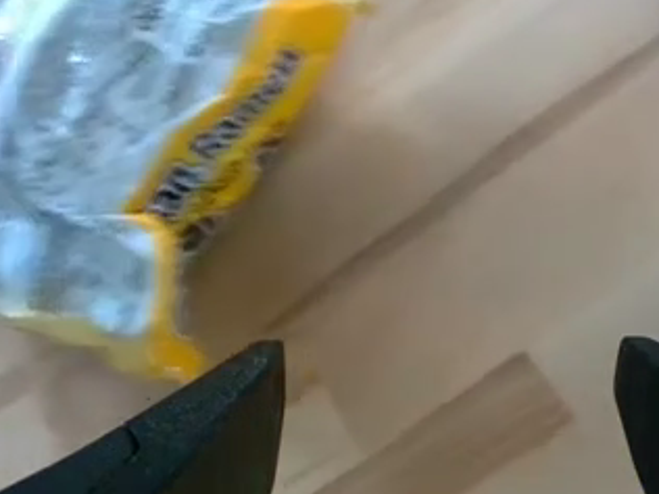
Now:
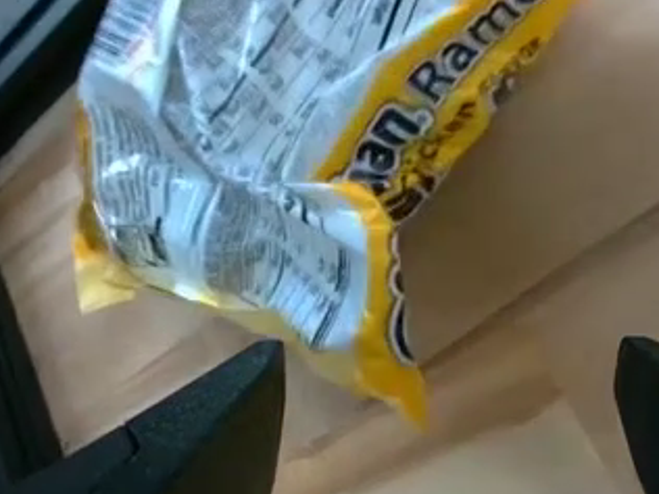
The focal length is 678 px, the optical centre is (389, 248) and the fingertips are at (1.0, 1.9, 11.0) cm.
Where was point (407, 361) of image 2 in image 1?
[185, 337]
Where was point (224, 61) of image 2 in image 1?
[48, 128]
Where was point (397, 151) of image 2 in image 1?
[184, 196]
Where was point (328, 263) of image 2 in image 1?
[129, 275]
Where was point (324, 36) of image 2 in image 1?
[126, 113]
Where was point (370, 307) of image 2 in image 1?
[160, 301]
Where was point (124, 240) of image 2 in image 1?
out of view
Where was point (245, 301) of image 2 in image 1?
[60, 316]
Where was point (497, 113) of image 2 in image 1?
[262, 173]
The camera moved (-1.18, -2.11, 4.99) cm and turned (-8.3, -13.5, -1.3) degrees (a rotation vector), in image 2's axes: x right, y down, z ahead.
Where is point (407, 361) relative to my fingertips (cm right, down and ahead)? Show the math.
Same point in image 1: (185, 337)
Lens distortion: small
Without the rotation = (185, 337) rotated by (8.3, 13.5, 1.3) degrees = (351, 234)
Parallax in y = 234 - 361 = -127 px
Pixels from centre = 234 - 248 = -14 px
Depth = (focal length × move down - pixels from centre × move ahead) / parallax = (678 × (-2.11) - (-14) × 4.99) / (-127) = (-1430.58 - (-69.86)) / (-127) = -1360.72 / (-127) = 10.7 cm
Right of the camera = (x - centre x) × depth / focal length = (407 - 389) × 10.7 / 678 = 0.3 cm
Down from the camera = (y - centre y) × depth / focal length = (361 - 248) × 10.7 / 678 = 1.8 cm
Offset = (right, down, depth) - fingertips = (0.3, 1.8, 10.7) - (1.0, 1.9, 11.0) = (-0.7, -0.1, -0.3) cm
Between the fingers? yes
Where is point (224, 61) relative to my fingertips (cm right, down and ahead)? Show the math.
Same point in image 1: (48, 128)
Lens distortion: small
Without the rotation = (48, 128) rotated by (8.3, 13.5, 1.3) degrees = (226, 32)
Parallax in y = 32 - 61 = -29 px
Pixels from centre = 32 - 248 = -216 px
Depth = (focal length × move down - pixels from centre × move ahead) / parallax = (678 × (-2.11) - (-216) × 4.99) / (-29) = (-1430.58 - (-1077.84)) / (-29) = -352.74 / (-29) = 12.2 cm
Right of the camera = (x - centre x) × depth / focal length = (224 - 389) × 12.2 / 678 = -3.0 cm
Down from the camera = (y - centre y) × depth / focal length = (61 - 248) × 12.2 / 678 = -3.4 cm
Offset = (right, down, depth) - fingertips = (-3.0, -3.4, 12.2) - (1.0, 1.9, 11.0) = (-4.0, -5.3, 1.2) cm
Between the fingers? no
